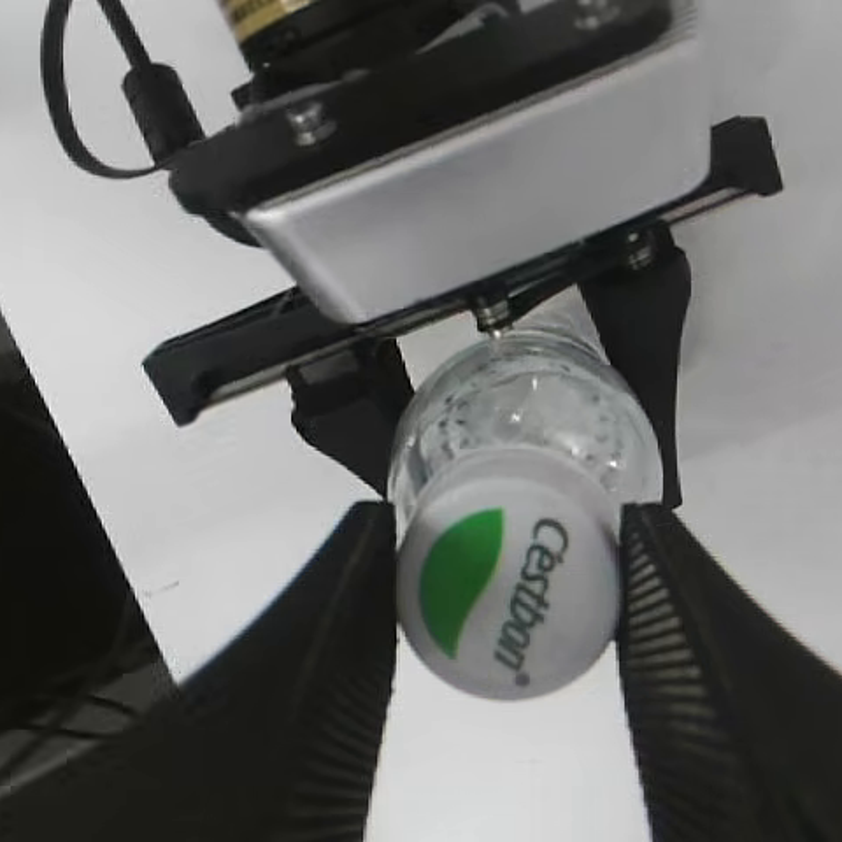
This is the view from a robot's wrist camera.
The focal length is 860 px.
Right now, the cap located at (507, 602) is 1.5 centimeters from the gripper tips.
